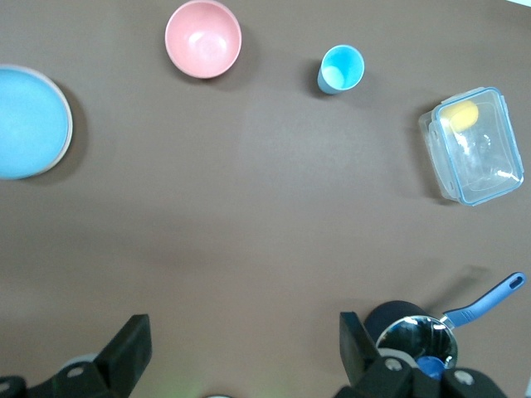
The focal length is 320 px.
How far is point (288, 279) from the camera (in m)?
0.673
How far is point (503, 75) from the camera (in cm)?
65.9
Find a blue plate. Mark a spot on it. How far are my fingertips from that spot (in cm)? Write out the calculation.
Where the fingertips would meet: at (246, 317), depth ≈ 16.4 cm
Blue plate: at (69, 125), depth ≈ 59.9 cm
Ahead = object depth − fingertip depth = 59.9 − 16.4 = 43.5 cm
Right of the fingertips ≈ -36.2 cm
Down from the fingertips ≈ -20.0 cm
Straight-line distance = √(ahead² + right² + down²) = √(43.5² + (-36.2)² + (-20.0)²) = 60.0 cm
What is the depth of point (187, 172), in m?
0.641
